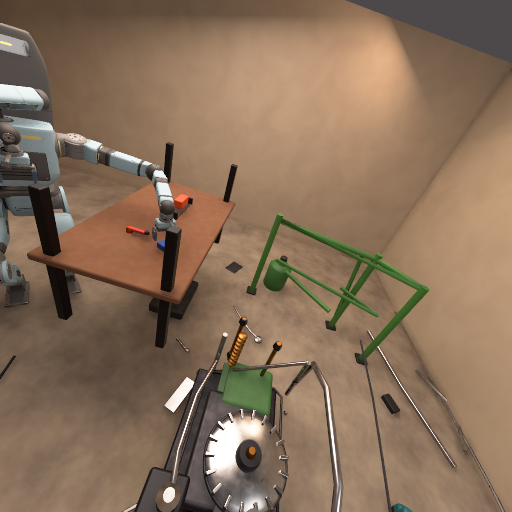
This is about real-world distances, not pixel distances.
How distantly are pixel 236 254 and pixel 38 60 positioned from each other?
7.201 feet

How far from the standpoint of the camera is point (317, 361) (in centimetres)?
205.3

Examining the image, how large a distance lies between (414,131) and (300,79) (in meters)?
1.448

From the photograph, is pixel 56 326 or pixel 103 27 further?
pixel 103 27

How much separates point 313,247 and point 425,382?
6.906 ft

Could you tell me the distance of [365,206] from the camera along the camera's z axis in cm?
336.1

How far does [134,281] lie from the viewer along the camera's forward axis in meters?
1.110

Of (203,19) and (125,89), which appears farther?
(125,89)

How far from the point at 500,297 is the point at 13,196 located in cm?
338.1

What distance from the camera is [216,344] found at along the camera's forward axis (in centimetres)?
190.9

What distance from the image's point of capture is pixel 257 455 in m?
1.125

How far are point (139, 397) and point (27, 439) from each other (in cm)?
50.0

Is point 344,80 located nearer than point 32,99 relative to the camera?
No

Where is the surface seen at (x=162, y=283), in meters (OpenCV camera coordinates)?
(-0.418, 0.123, 1.091)

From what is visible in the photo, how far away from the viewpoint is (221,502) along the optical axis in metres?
1.011

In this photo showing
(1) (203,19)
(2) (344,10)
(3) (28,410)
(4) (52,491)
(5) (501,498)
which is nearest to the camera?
(4) (52,491)

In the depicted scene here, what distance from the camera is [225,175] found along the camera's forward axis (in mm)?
3378

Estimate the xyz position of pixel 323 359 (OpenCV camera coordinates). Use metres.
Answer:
(0.578, 0.886, 2.087)

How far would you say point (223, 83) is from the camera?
282.2 cm

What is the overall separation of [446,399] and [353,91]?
10.321ft

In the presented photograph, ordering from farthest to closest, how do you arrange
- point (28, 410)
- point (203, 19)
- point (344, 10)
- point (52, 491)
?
1. point (203, 19)
2. point (344, 10)
3. point (28, 410)
4. point (52, 491)

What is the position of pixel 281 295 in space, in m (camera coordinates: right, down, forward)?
(0.273, 0.423, 2.612)

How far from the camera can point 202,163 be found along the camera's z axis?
3332 millimetres
